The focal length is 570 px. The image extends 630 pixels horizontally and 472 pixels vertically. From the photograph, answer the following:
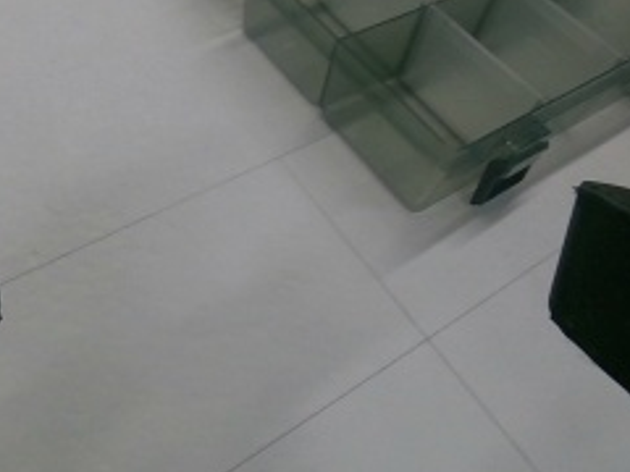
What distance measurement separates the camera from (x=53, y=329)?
0.179 metres

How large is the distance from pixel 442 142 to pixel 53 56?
0.567 ft

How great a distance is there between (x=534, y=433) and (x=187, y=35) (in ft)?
0.722

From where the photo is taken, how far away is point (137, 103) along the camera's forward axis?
0.239 m

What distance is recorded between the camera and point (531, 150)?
0.735 feet

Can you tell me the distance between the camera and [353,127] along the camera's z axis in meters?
0.237

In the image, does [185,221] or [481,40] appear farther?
[481,40]

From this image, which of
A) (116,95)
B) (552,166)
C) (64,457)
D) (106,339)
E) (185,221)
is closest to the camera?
(64,457)

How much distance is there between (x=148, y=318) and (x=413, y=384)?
92 mm

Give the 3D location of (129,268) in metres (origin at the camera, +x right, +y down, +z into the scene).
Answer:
(-0.066, 0.012, 0.197)

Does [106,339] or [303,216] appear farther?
[303,216]

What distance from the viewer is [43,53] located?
0.244m

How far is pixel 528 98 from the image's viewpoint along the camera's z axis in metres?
0.224

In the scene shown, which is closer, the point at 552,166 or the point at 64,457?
the point at 64,457

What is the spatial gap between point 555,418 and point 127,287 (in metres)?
0.152

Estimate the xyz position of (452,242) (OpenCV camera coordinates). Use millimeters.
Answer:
(53, 3, 232)

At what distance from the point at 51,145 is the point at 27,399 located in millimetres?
104

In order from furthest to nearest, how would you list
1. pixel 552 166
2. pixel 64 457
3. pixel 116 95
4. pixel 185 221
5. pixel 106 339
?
pixel 552 166 → pixel 116 95 → pixel 185 221 → pixel 106 339 → pixel 64 457

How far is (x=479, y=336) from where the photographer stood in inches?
8.33

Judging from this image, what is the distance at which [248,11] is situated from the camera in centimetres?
26.2

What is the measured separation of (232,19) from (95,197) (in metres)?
0.123

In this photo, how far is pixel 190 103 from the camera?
0.245 metres

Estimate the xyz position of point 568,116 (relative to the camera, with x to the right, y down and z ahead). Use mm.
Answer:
(101, -48, 247)
